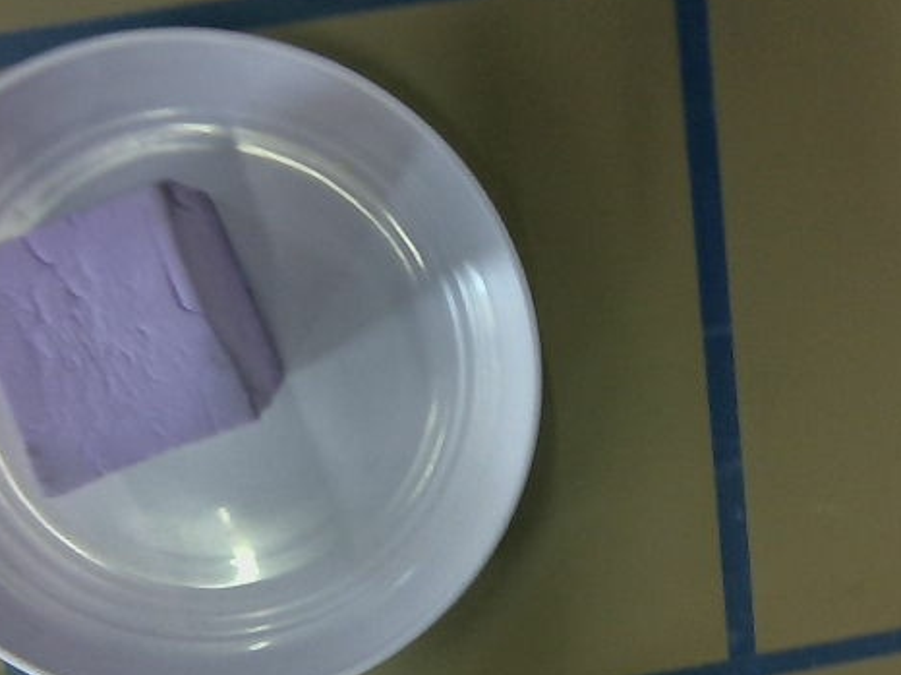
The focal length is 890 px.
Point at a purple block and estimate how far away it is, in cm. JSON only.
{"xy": [128, 347], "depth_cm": 21.4}
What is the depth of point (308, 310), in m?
0.273
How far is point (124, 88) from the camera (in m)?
0.247
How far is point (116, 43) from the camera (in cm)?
23.6
